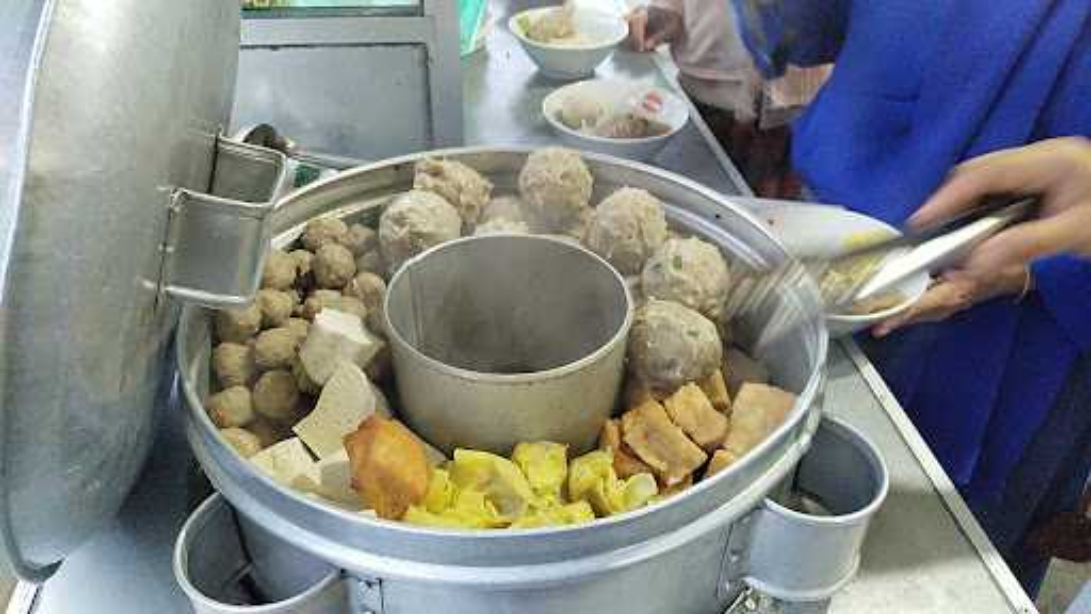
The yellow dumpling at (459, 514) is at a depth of 34.6 inches.
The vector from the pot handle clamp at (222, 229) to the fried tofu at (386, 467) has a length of 6.7 inches.
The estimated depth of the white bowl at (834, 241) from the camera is 44.7 inches.
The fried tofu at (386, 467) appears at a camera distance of 34.3 inches.
